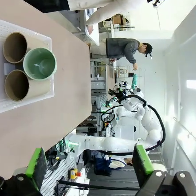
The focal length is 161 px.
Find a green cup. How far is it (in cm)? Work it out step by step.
Pixel: (40, 64)
Endpoints: (39, 47), (39, 80)
Apparent size = 80 - 47 = 33 px
Actual size ~ 8.5 cm
Distance from the camera = focal length * actual size / apparent size = 161 * 8.5 / 33 = 41.5 cm
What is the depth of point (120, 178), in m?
3.112
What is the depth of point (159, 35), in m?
3.831
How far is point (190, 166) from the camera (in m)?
2.499
